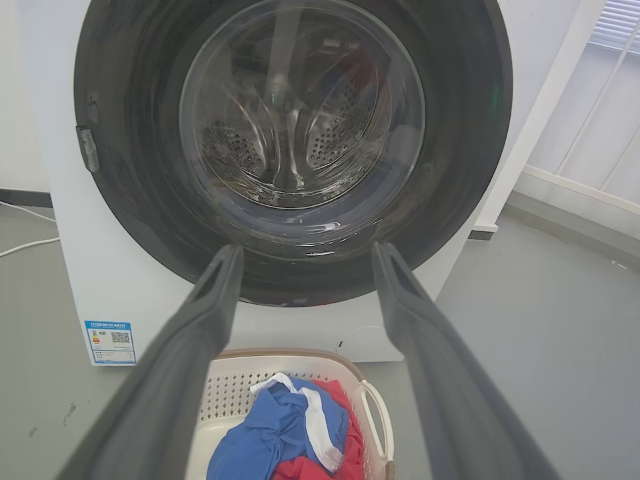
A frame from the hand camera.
The distance separating the surface at (210, 401) and the surface at (11, 245) is roughly 734 mm.
The surface at (583, 33) is at a depth of 950 mm.
As for the surface at (516, 396) and the surface at (210, 401), the farther away is the surface at (516, 396).
The estimated depth of the surface at (628, 461) from the camera is 632 mm.
The depth of the surface at (11, 245) is 829 mm.
The surface at (614, 228) is at a depth of 1573 mm.
